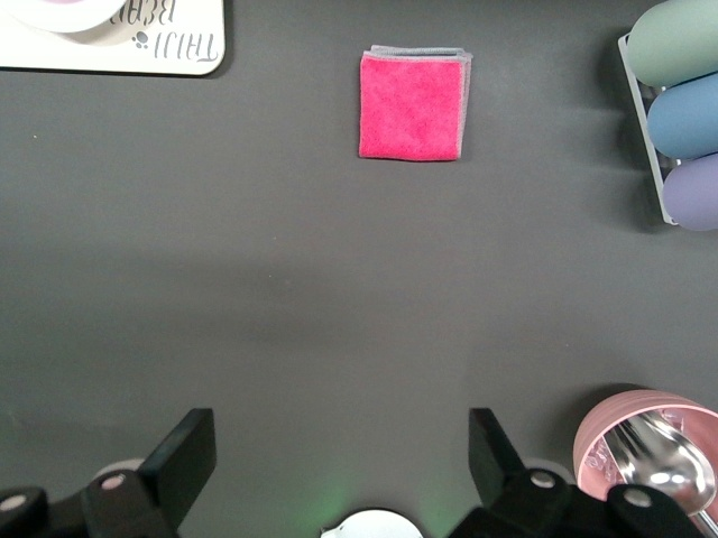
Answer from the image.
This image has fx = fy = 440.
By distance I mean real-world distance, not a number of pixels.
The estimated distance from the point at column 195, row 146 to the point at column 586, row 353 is 0.577 meters.
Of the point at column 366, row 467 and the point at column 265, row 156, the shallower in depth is the point at column 265, row 156.
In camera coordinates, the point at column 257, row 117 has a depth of 0.533 meters.
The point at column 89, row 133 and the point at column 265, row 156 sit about 0.236 meters from each other.
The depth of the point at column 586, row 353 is 0.575 meters.
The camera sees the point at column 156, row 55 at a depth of 0.523 meters.
